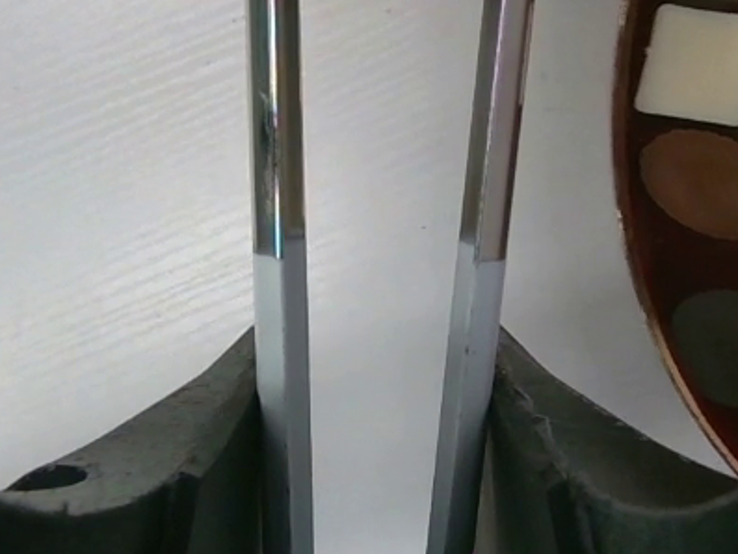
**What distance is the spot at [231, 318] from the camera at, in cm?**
24.8 cm

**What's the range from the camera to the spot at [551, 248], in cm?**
23.2 cm

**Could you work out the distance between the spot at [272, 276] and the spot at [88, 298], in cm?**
17.1 cm

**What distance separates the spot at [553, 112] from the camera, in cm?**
22.2 cm

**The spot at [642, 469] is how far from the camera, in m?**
0.076 m

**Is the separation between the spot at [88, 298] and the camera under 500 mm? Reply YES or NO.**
YES

